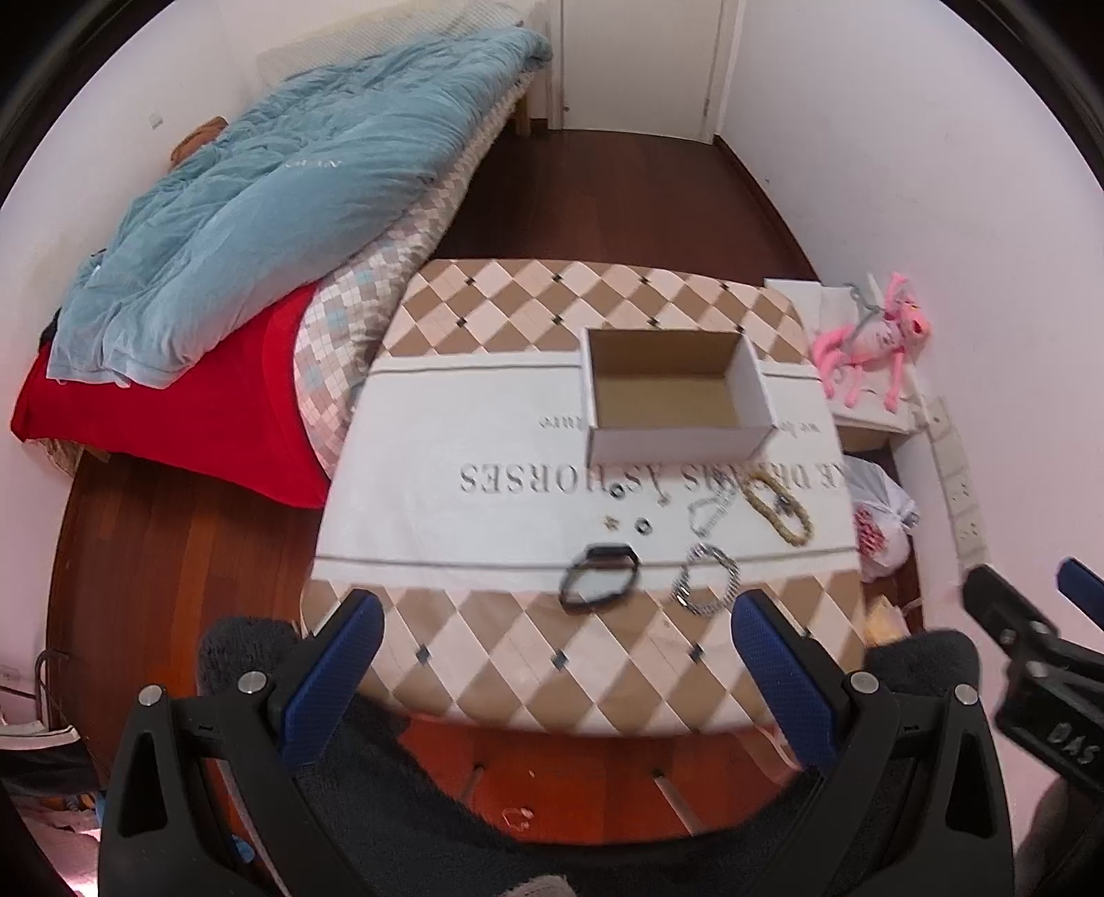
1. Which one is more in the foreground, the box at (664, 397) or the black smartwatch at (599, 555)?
The black smartwatch.
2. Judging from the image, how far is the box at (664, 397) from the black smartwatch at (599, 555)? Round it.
20 centimetres.
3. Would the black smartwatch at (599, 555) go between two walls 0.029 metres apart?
No.
